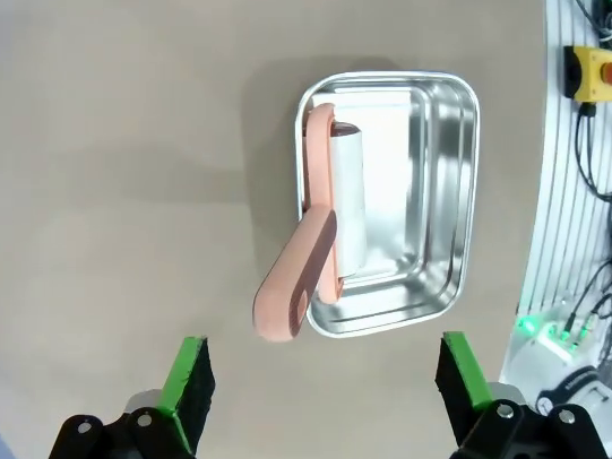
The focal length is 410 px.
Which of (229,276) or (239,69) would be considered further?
(229,276)

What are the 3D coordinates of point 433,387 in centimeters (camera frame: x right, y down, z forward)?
(14.2, 17.6, 42.1)

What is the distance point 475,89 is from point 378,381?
0.963 feet

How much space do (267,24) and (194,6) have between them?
0.053 metres

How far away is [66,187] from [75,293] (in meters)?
0.088

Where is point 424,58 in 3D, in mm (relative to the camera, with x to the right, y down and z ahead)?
(91, -133, 290)

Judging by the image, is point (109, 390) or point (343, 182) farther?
point (109, 390)

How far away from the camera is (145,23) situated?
0.788 feet

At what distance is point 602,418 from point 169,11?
2.336ft

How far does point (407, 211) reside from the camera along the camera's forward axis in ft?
1.091

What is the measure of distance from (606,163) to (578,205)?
0.094 meters

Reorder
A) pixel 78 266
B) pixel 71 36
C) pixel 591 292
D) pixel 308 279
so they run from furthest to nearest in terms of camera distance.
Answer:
pixel 591 292, pixel 78 266, pixel 71 36, pixel 308 279

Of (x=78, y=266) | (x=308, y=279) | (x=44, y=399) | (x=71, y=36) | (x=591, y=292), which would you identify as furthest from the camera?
(x=591, y=292)

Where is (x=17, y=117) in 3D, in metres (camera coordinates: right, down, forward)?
(-0.209, -0.081, 0.239)

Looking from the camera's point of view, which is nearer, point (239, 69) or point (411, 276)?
point (239, 69)

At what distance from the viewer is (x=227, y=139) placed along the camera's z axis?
0.282 meters

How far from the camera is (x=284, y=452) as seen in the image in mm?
408

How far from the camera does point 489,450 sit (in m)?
0.078

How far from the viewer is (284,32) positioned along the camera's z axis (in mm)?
263

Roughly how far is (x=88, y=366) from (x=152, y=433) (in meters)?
0.289

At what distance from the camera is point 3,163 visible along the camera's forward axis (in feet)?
0.809

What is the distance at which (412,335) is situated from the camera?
1.258ft

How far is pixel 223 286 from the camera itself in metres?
0.321
